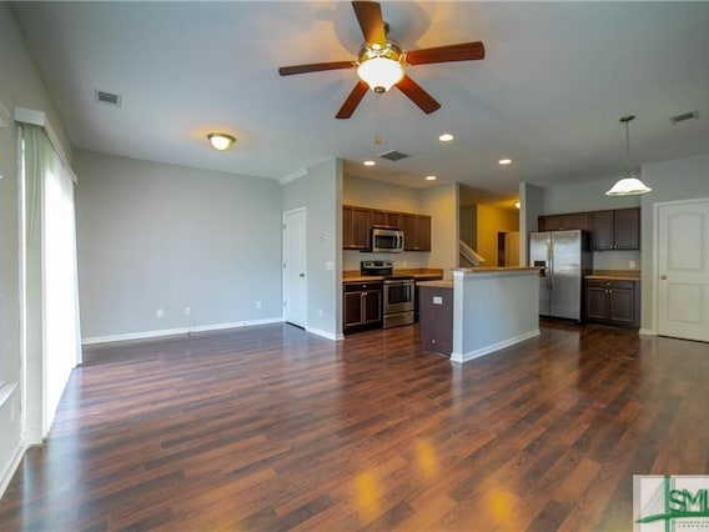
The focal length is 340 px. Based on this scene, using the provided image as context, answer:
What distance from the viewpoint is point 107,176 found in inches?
198

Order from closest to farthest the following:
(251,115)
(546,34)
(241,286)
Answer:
(546,34) → (251,115) → (241,286)

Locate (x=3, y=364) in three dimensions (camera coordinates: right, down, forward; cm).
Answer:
(-199, 56, 202)

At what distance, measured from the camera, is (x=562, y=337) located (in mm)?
5086

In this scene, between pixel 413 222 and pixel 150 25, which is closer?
pixel 150 25

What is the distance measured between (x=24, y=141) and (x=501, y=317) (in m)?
5.00

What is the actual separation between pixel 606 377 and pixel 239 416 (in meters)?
3.54

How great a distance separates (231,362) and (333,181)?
9.38ft

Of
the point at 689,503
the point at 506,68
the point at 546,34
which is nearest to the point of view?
the point at 689,503

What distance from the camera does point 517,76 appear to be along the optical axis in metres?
2.74

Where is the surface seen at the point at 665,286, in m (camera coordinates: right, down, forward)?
(4.91, 0.33, 5.12)

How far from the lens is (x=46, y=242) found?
277 cm

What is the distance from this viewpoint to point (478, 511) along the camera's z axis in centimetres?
164

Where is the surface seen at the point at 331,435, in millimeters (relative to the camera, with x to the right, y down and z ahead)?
(-157, 1188, 2388)

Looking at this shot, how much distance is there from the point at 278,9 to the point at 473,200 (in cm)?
723

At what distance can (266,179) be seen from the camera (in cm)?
640

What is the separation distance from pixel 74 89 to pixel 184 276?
3.04 m

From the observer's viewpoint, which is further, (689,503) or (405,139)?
(405,139)

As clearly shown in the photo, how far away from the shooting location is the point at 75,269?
13.3 ft

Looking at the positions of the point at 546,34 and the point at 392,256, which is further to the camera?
the point at 392,256

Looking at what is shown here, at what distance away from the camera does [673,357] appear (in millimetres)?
4001

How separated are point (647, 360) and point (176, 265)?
6.66m

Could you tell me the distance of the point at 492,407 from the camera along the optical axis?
2.75m
